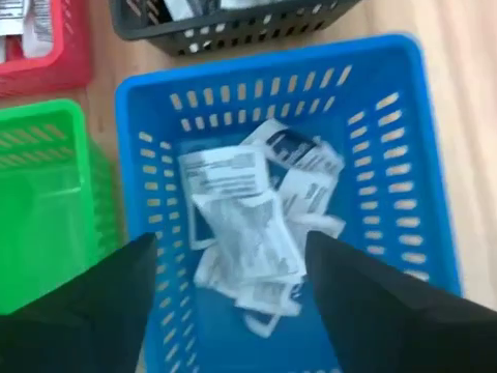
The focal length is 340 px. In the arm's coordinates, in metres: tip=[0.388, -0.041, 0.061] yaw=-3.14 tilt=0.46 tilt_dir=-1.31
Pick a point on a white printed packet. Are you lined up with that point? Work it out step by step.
White printed packet: at (261, 255)
Going straight down, the gripper lands at: (239, 236)
Error right in the image ~ 0.010 m
Error up in the image ~ -0.009 m
Image right, in the arm's axes = (cos(yaw), sin(yaw)) = (cos(-3.14), sin(-3.14)) = (-1.000, -0.002)
Image up, in the arm's axes = (-sin(yaw), cos(yaw)) = (0.002, -1.000)
Move = error right * image right + error up * image up = 0.010 * (-1.000, -0.002) + (-0.009) * (0.002, -1.000) = (-0.010, 0.009) m
Target = tip + move = (0.388, -0.041) + (-0.010, 0.009) = (0.378, -0.032) m
Length of the move = sqrt((-0.010)**2 + 0.009**2) = 0.013 m
Lined up (within 0.02 m)? 0.013 < 0.02, so yes
